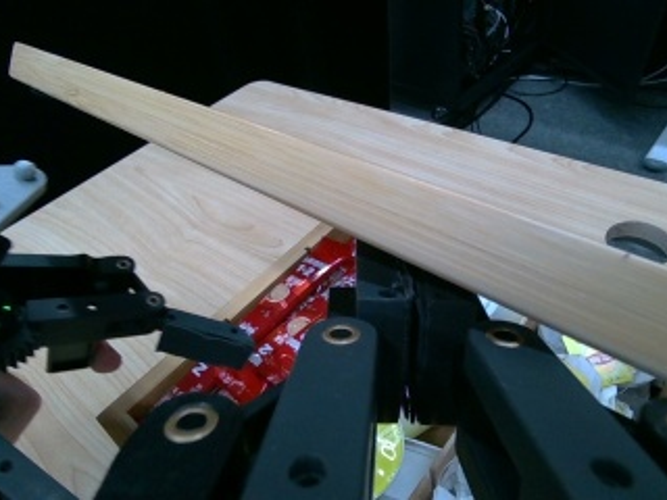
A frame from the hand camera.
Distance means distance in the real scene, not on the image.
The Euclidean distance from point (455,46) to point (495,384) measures sixty-three inches.
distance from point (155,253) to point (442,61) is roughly fifty-four inches
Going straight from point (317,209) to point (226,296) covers twelve inches.
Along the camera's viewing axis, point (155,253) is seventeen inches out.
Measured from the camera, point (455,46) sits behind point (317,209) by fifty-four inches.
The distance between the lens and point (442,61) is sixty inches.
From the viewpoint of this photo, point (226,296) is fifteen inches away.
